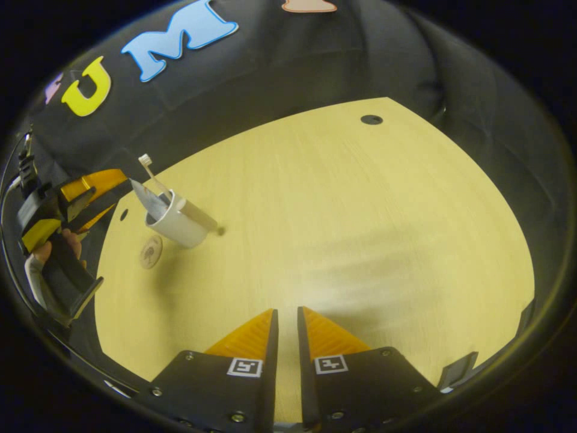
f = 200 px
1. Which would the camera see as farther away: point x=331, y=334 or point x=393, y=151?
Point x=393, y=151
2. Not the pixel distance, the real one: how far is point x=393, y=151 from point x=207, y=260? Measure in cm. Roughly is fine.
~43 centimetres
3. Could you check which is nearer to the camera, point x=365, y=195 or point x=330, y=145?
Point x=365, y=195
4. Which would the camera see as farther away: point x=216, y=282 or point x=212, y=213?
Point x=212, y=213
